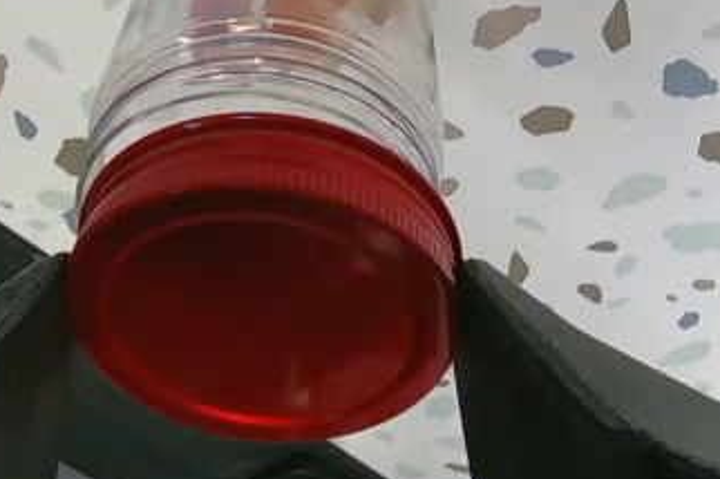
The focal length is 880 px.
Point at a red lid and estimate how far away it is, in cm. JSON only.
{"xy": [262, 278], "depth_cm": 14.2}
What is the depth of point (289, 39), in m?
0.142
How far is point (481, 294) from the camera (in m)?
0.127
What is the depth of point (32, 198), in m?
0.319
